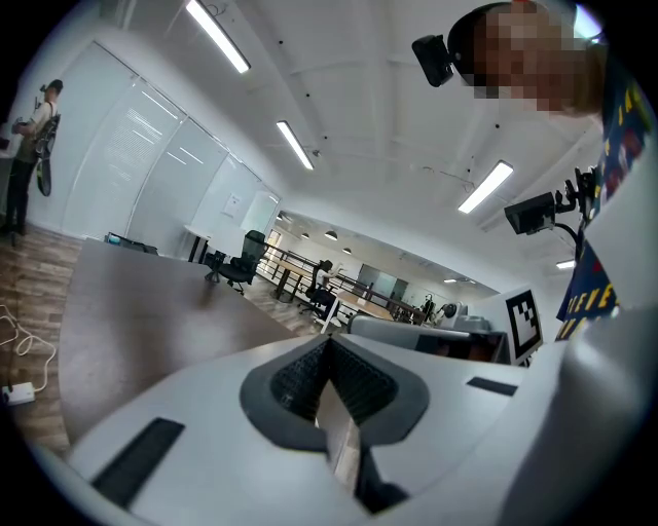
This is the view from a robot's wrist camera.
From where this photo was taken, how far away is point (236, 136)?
2.24 m.

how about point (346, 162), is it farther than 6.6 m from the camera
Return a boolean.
False

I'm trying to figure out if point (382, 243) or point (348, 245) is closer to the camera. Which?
Point (382, 243).

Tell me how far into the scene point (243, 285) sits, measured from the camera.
2.98 m.

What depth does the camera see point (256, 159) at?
2.90 m.

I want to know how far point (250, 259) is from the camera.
2.32 m.

